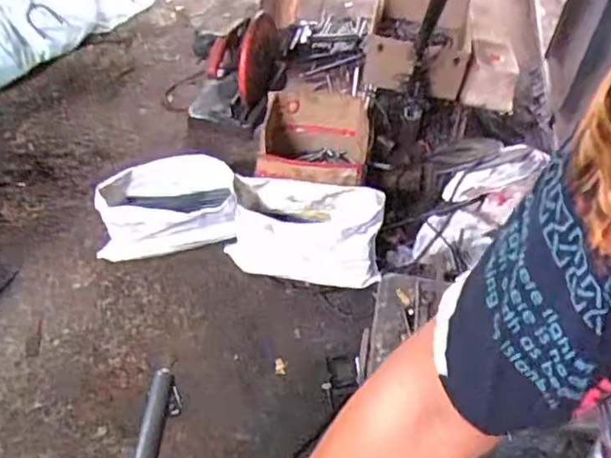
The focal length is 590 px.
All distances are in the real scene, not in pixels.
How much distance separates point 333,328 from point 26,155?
1.388m

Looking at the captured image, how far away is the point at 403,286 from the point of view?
48.91 inches

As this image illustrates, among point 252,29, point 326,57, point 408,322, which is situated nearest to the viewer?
point 408,322

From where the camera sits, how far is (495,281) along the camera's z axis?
0.981ft

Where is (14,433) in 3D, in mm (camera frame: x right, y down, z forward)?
(-673, 473, 1362)

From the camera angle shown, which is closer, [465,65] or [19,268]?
[19,268]

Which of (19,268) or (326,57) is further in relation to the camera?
(326,57)

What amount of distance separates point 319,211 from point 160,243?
1.623 ft

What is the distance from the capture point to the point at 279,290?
1.729 meters

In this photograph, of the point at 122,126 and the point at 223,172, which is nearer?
the point at 223,172

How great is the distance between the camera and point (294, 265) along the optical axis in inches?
65.07

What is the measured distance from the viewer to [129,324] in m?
1.642

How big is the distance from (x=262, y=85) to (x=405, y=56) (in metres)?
0.552

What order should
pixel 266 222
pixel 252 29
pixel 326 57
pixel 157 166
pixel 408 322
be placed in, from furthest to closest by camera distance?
pixel 326 57 → pixel 252 29 → pixel 157 166 → pixel 266 222 → pixel 408 322

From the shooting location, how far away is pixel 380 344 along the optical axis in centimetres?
117.9

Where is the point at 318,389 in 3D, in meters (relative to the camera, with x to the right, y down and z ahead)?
(0.033, 0.412, 1.513)

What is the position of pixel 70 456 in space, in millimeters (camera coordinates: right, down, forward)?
(-538, 523, 1353)

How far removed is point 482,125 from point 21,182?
67.13 inches

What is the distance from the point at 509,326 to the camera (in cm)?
28.9

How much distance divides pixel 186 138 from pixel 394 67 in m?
0.880

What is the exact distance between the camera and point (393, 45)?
85.85 inches

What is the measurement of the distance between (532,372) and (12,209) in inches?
79.18

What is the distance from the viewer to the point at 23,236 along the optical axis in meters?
1.844
